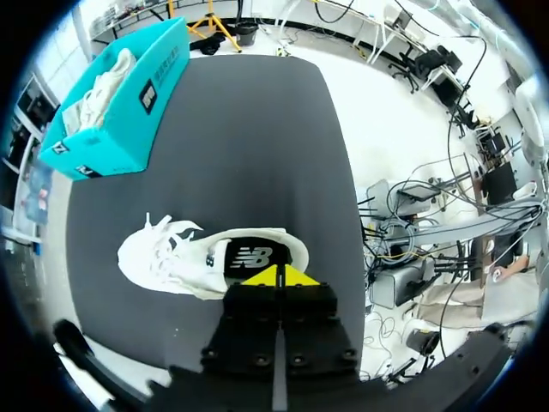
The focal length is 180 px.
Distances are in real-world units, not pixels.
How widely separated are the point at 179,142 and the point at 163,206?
127mm

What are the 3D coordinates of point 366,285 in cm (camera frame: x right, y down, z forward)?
(52.4, 49.0, 89.8)

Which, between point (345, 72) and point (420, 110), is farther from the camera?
point (420, 110)

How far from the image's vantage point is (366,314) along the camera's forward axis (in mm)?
976

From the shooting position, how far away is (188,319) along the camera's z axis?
0.229 metres

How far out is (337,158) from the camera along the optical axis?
0.350 meters

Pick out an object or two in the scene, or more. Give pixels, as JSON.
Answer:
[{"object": "teal shoebox", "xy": [119, 93]}]

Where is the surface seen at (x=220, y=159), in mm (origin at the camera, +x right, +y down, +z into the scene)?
(-104, -78, 307)

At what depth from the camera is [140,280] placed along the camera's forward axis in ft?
0.622

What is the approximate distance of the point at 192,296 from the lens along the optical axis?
24.2cm

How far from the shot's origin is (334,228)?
12.21 inches

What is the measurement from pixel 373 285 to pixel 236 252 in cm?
102.7

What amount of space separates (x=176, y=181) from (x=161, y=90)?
8.70 inches

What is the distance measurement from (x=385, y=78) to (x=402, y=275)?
2.656 m

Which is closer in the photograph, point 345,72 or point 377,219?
point 377,219

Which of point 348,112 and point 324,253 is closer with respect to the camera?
point 324,253

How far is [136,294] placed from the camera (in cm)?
21.9

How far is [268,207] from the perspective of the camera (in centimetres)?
30.0
